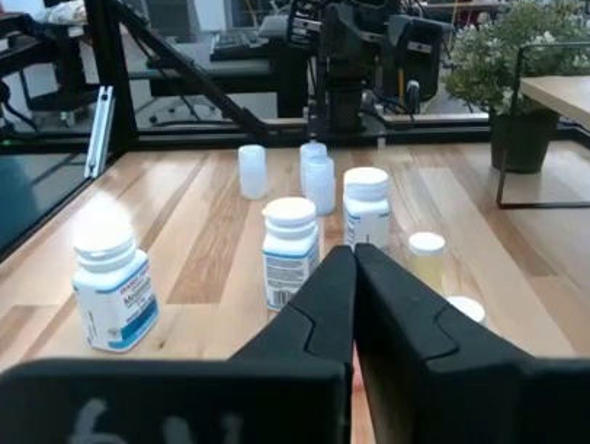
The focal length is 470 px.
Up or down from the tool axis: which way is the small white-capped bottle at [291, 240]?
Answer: down
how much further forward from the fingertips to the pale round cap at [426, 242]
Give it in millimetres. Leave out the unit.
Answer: 225
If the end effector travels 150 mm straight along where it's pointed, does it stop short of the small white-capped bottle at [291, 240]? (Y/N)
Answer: Y.
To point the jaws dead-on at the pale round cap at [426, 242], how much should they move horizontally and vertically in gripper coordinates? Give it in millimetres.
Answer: right 80; down 110
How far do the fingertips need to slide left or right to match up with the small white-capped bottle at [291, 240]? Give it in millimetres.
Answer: left 22
